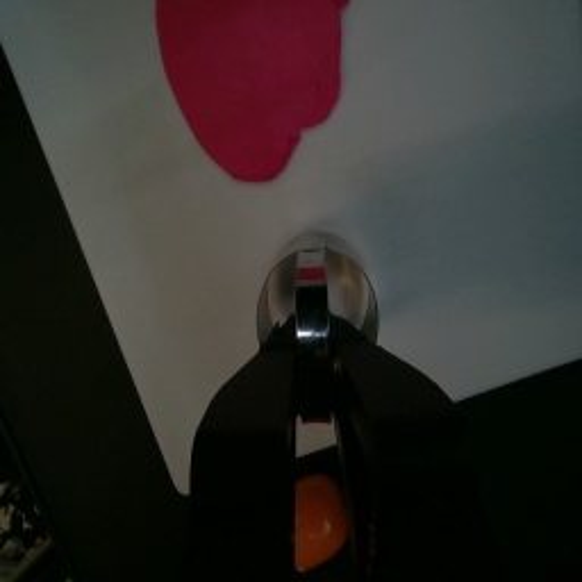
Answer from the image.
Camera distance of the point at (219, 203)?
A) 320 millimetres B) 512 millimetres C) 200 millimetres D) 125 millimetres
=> C) 200 millimetres
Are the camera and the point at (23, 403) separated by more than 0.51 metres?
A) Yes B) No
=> B) No
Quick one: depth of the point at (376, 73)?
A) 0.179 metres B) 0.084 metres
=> A) 0.179 metres
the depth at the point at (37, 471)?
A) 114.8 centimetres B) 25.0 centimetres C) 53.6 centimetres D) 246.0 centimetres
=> B) 25.0 centimetres
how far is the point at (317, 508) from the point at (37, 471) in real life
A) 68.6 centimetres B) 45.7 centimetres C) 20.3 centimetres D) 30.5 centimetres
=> C) 20.3 centimetres
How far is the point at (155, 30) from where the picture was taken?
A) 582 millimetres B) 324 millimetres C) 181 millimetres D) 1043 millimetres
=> C) 181 millimetres
